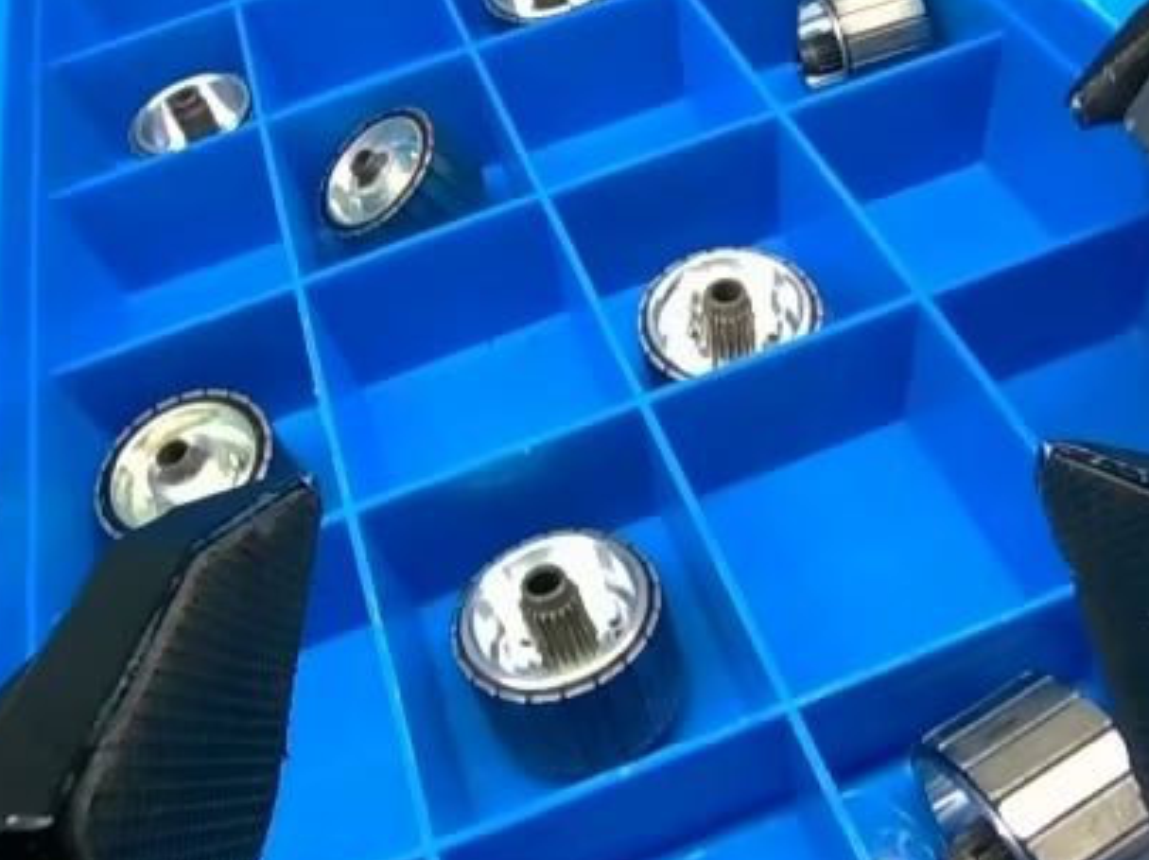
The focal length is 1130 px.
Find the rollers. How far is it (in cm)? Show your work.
Location: (563, 628)
Edges: (481, 698), (666, 606)
Size in the image = sqrt((666 - 481)^2 + (698 - 606)^2) = 207 px
Actual size ≈ 3.1 cm
Distance = focal length * actual size / size in the image = 1130 * 3.1 / 207 = 16.9 cm
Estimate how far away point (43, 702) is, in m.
0.068
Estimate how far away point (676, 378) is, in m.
0.206
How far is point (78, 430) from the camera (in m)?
0.210
